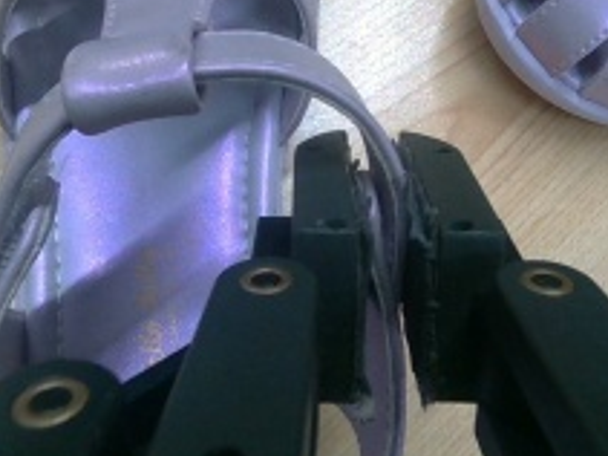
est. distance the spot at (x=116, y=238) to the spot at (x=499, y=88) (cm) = 11.2
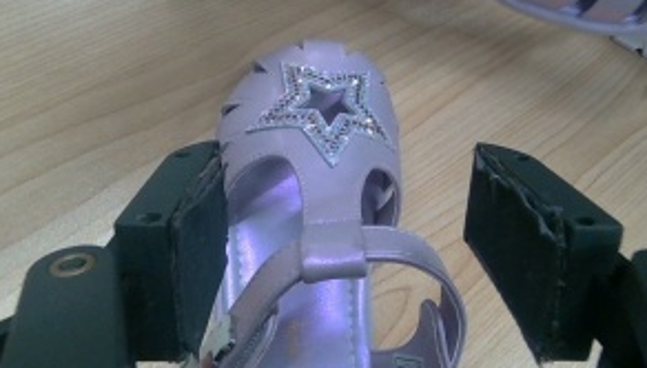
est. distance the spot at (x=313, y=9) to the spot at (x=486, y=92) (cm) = 9.4
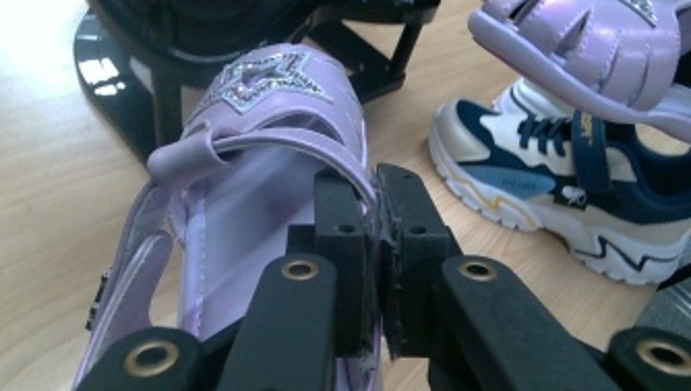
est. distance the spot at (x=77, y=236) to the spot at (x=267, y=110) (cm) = 20.4
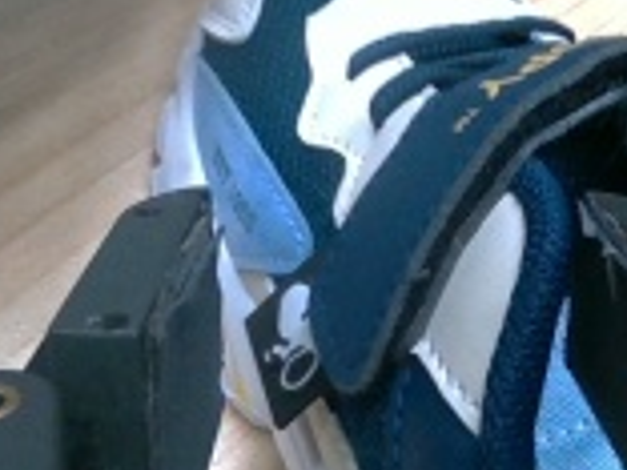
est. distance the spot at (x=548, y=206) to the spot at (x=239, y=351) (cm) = 7.9
